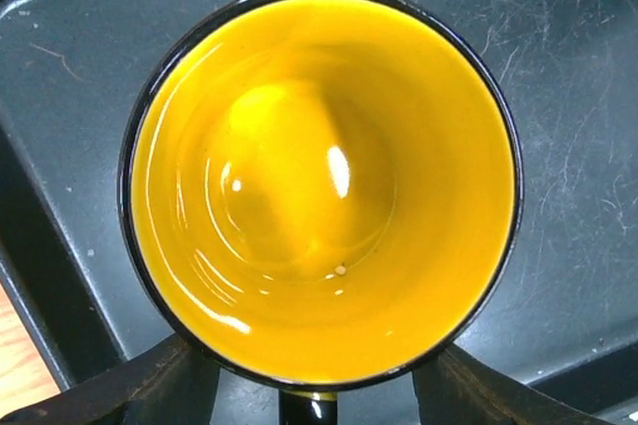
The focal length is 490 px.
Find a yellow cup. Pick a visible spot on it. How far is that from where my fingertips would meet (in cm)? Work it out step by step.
Where the fingertips would meet: at (314, 333), depth ~ 14.9 cm
Yellow cup: at (322, 181), depth ~ 14.5 cm
Forward = object depth - fingertip depth = 14.5 - 14.9 = -0.4 cm
Right of the fingertips ~ 0.2 cm
Down from the fingertips ~ -4.6 cm
Total distance = sqrt(forward**2 + right**2 + down**2) = sqrt((-0.4)**2 + 0.2**2 + (-4.6)**2) = 4.6 cm
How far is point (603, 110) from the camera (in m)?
0.20
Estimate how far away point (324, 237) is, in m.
0.15
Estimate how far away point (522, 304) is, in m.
0.21
